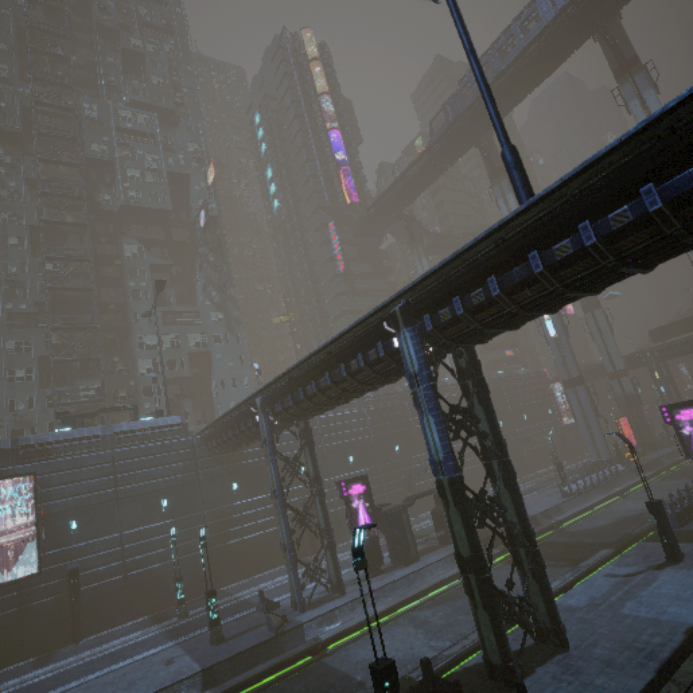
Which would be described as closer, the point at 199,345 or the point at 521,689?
the point at 521,689

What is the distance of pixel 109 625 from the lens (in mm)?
28778

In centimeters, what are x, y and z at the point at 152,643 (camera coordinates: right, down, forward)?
(-1082, 1661, 2355)

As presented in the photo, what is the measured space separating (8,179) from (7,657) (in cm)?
4728

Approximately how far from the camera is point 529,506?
36.6 meters

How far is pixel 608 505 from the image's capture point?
115ft

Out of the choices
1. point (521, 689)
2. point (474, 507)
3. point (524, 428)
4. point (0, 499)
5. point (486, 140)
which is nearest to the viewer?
point (521, 689)

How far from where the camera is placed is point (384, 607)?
21990 millimetres

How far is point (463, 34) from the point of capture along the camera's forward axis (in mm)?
12303

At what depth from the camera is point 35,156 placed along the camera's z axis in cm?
4781

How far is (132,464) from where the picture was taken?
107 feet

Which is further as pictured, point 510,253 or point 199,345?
point 199,345

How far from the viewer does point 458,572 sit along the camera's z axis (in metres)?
25.0

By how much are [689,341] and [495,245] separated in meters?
56.6

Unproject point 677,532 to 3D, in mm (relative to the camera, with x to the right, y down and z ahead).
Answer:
(16818, 9453, 22026)

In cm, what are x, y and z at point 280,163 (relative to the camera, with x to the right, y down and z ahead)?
(-1122, -3101, 7344)

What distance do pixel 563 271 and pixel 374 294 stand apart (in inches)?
2382

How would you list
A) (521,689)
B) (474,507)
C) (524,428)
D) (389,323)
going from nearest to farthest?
(521,689), (474,507), (389,323), (524,428)

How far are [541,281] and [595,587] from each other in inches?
556

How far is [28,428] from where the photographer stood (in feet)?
136

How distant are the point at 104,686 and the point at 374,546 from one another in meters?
15.3

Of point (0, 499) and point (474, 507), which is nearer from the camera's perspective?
point (474, 507)

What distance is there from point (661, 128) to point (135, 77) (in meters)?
73.0
